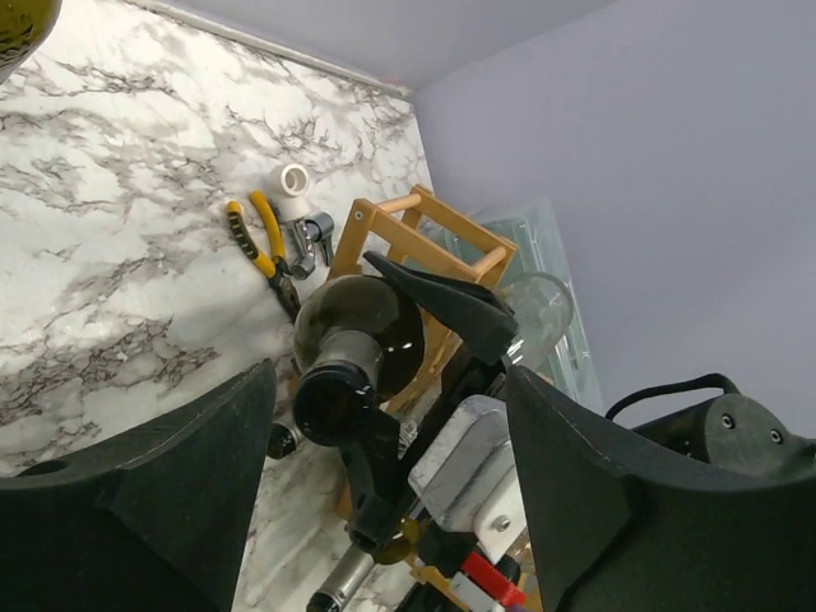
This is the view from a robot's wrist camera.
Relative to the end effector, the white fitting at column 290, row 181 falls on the left.
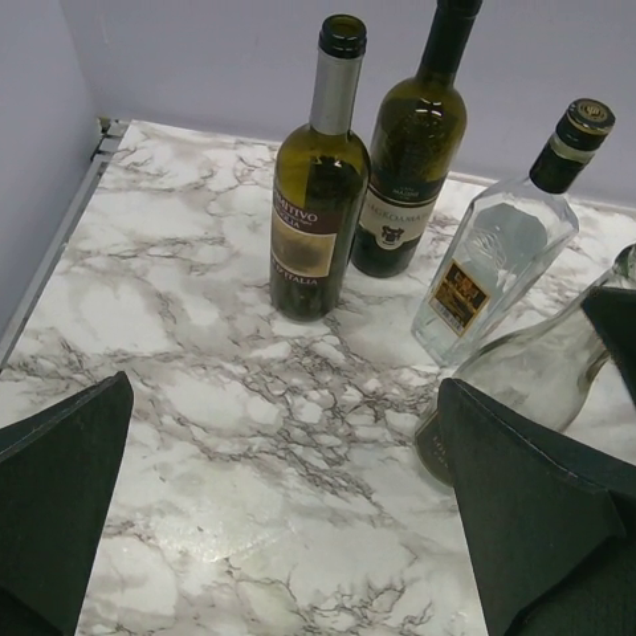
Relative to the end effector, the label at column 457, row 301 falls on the right.
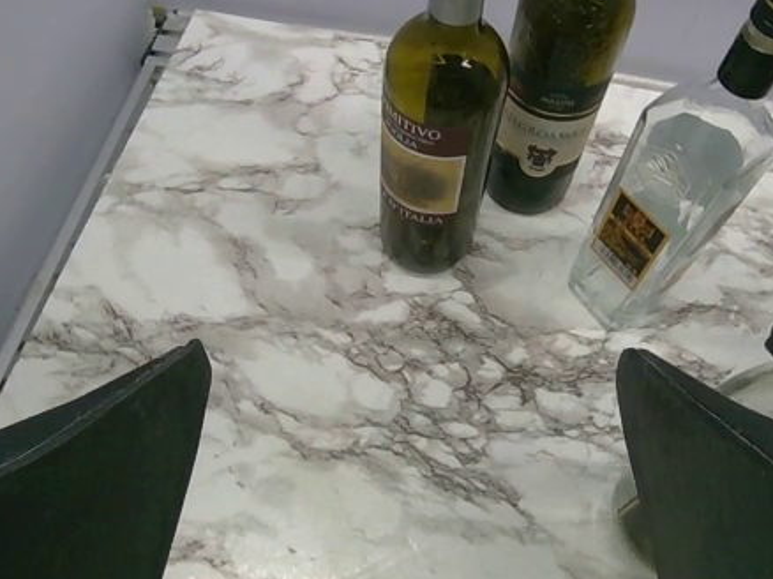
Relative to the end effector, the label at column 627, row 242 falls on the right.
